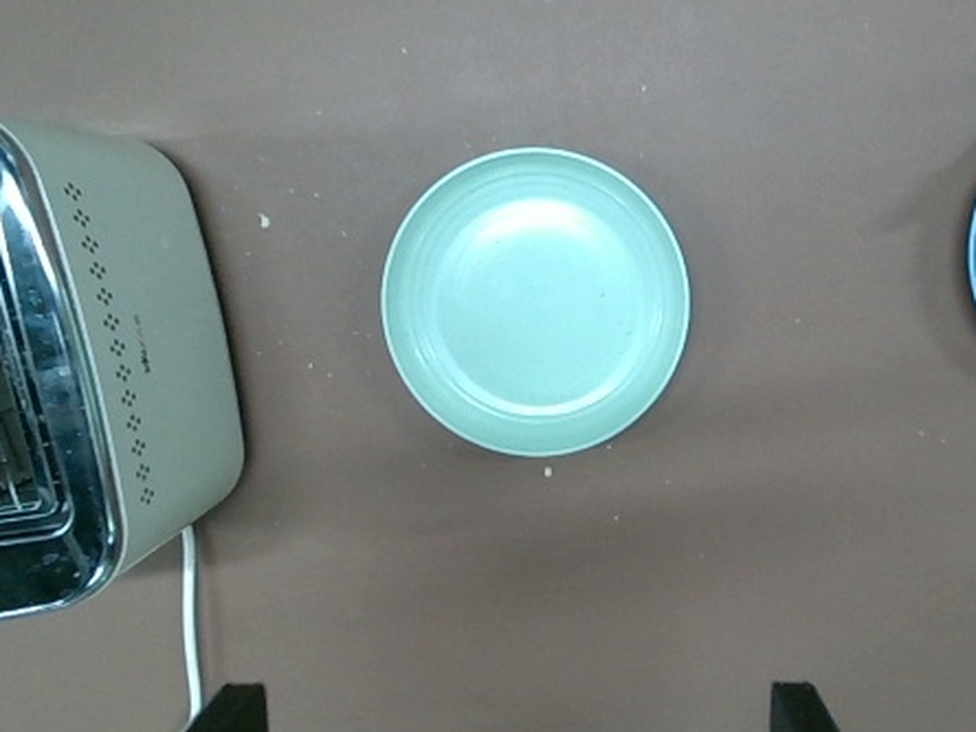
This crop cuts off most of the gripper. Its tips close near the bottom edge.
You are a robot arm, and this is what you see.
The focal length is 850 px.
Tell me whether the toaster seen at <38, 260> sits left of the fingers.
yes
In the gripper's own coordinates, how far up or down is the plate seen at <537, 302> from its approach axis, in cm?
up: 7.7
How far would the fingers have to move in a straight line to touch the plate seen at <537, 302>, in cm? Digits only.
41.5
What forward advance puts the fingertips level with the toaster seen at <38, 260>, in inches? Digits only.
9.2
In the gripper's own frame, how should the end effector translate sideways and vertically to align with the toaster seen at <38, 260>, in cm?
left: 23.8 / up: 9.6
